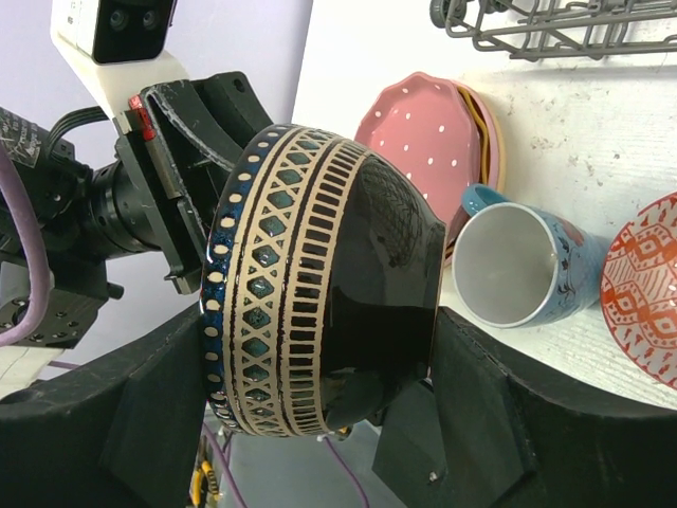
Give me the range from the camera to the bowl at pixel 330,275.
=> ~12.0 centimeters
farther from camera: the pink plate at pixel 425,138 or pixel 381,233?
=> the pink plate at pixel 425,138
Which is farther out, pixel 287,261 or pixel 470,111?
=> pixel 470,111
